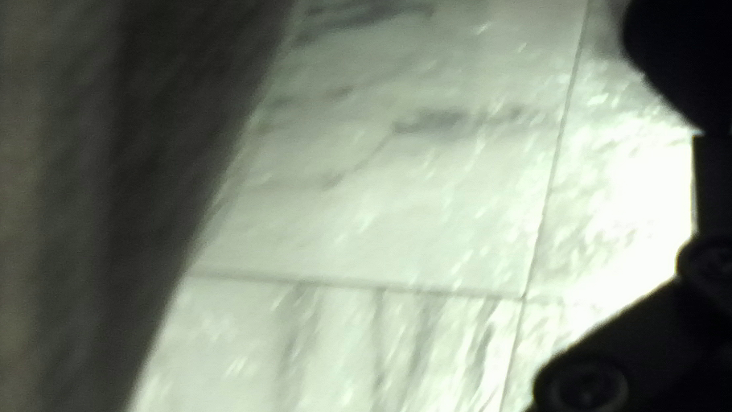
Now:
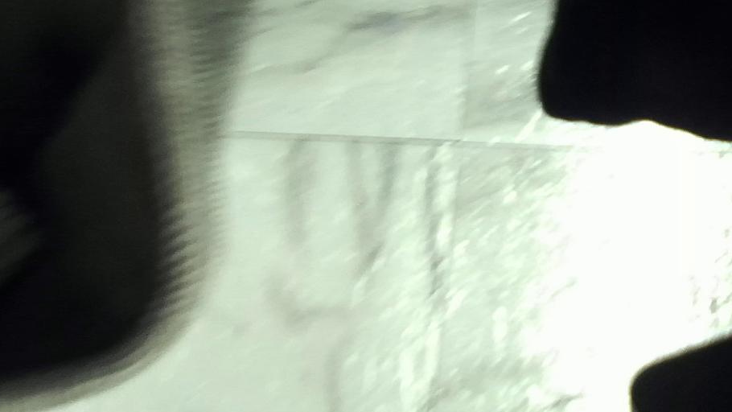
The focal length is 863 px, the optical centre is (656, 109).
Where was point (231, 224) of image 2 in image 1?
[188, 401]
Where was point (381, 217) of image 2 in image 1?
[406, 399]
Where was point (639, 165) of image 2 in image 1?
out of view
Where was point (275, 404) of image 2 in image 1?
out of view
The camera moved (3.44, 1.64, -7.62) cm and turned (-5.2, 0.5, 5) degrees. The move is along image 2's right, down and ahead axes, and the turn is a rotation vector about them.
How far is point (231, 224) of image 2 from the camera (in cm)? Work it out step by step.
Match in image 1: (188, 401)
Lens distortion: small
Corrected for the turn = (188, 401) rotated by (5.2, -0.5, -5) degrees = (215, 356)
Disparity in y = 356 − 224 = 132 px
Pixels from centre = 356 − 109 = 247 px
Depth = (focal length × move down − pixels from centre × move ahead) ÷ disparity = (863 × 1.64 − 247 × (-7.62)) ÷ 132 = (1415.32 − (-1882.14)) ÷ 132 = 3297.46 ÷ 132 = 25.0 cm
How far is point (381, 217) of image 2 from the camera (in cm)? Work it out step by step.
Match in image 1: (406, 399)
Lens distortion: small
Corrected for the turn = (406, 399) rotated by (5.2, -0.5, -5) degrees = (427, 335)
Disparity in y = 335 − 217 = 118 px
Pixels from centre = 335 − 109 = 226 px
Depth = (focal length × move down − pixels from centre × move ahead) ÷ disparity = (863 × 1.64 − 226 × (-7.62)) ÷ 118 = (1415.32 − (-1722.12)) ÷ 118 = 3137.44 ÷ 118 = 26.6 cm
